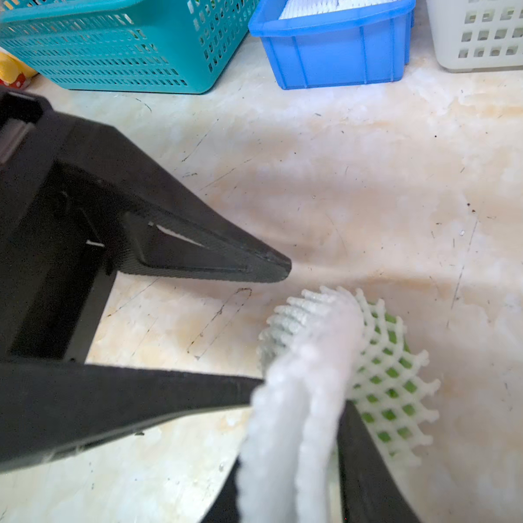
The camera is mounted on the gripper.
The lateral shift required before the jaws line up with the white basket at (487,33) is 13.1 centimetres to the right.
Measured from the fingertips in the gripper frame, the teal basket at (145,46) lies 15.2 centimetres to the left, 13.1 centimetres up and 27.0 centimetres forward.
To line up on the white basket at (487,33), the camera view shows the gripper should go up.
